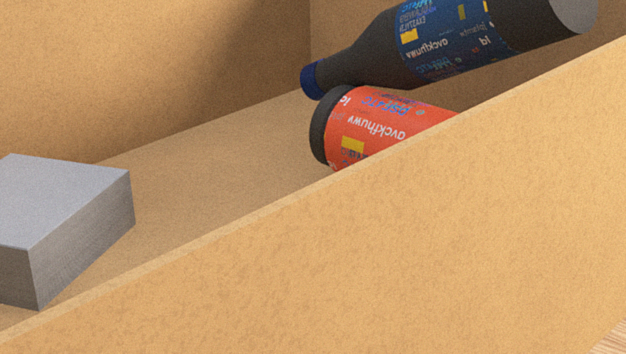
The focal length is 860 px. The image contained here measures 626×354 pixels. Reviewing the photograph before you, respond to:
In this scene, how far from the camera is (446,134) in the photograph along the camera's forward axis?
28.9 centimetres

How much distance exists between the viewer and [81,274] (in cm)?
52.4

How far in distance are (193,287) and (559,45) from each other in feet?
1.56

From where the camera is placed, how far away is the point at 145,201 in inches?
24.04

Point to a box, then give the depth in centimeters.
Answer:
(56, 223), 49.6 centimeters

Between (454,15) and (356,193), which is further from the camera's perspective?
(454,15)

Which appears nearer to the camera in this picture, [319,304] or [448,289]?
[319,304]

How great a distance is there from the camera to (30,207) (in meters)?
0.52

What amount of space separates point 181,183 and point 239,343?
1.324ft

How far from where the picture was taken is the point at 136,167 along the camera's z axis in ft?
2.17

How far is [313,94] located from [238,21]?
0.387ft

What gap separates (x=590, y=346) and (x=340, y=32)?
1.354 feet

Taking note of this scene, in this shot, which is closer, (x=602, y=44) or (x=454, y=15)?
(x=454, y=15)

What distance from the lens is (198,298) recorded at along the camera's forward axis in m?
0.23

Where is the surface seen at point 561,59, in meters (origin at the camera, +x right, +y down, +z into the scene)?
(0.183, -0.086, 0.631)

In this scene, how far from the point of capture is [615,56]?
36.8 centimetres

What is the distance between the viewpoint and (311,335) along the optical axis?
0.27 m

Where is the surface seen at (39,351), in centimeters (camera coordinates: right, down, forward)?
(-6.1, 3.9, 19.3)

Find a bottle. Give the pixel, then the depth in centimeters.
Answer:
[445,41], 54.7 centimeters
